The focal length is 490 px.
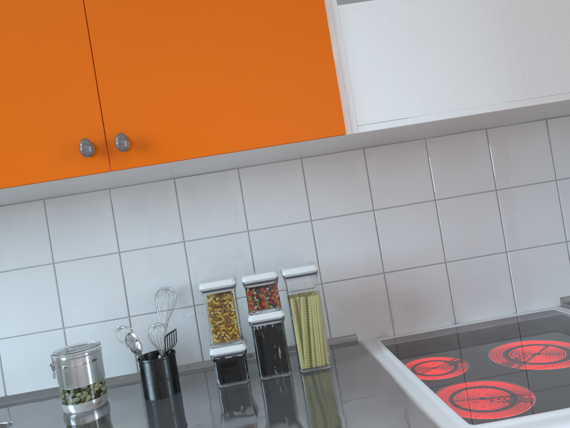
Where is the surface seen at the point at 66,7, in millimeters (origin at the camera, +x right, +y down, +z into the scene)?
(-439, -432, 1062)

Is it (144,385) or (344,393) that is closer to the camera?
(344,393)

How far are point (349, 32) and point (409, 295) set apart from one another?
2.53ft

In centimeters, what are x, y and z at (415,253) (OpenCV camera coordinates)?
(43, 13, 145)

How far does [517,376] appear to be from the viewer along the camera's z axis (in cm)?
100

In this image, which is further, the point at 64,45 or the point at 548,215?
the point at 548,215

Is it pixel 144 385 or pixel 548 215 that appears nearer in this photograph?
pixel 144 385

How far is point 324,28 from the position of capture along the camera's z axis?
1.09 m

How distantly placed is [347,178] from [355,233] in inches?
6.5

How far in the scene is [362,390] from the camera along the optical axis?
105 centimetres

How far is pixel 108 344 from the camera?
141 centimetres

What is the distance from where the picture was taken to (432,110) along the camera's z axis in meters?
1.11

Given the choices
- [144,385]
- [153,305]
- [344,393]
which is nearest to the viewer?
[344,393]

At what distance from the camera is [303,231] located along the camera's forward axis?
4.72ft

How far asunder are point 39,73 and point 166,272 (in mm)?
627

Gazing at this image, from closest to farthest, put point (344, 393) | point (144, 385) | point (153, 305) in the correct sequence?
1. point (344, 393)
2. point (144, 385)
3. point (153, 305)

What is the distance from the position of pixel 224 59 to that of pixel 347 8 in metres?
0.30

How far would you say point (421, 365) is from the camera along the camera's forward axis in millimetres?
1144

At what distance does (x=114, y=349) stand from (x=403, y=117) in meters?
1.00

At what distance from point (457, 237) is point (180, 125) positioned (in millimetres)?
885

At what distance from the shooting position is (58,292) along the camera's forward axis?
1406mm

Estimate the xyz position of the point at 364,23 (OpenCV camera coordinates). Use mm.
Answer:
(211, -414, 1104)

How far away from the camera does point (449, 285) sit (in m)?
1.46
